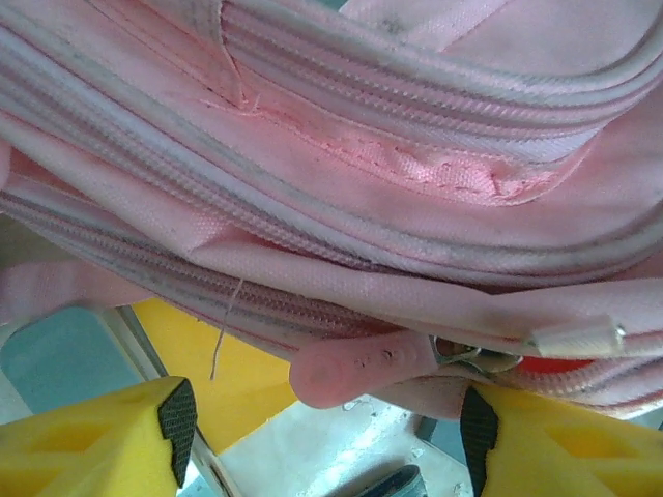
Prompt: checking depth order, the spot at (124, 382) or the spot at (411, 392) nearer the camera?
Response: The spot at (411, 392)

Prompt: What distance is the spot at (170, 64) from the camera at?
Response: 3.1 inches

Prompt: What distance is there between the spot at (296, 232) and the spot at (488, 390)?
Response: 2.0 inches

